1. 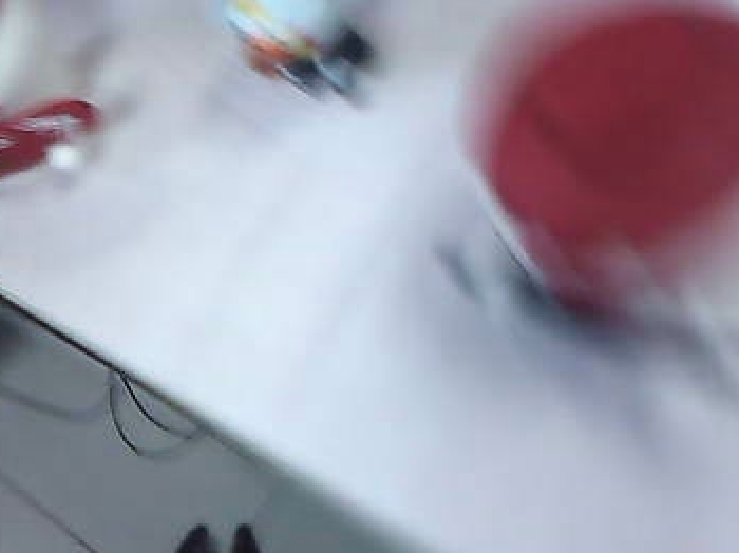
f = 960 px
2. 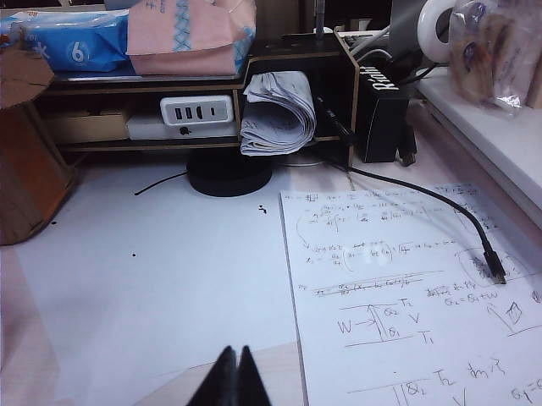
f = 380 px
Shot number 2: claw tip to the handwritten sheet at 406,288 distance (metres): 0.230
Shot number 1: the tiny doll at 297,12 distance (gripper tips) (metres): 0.203
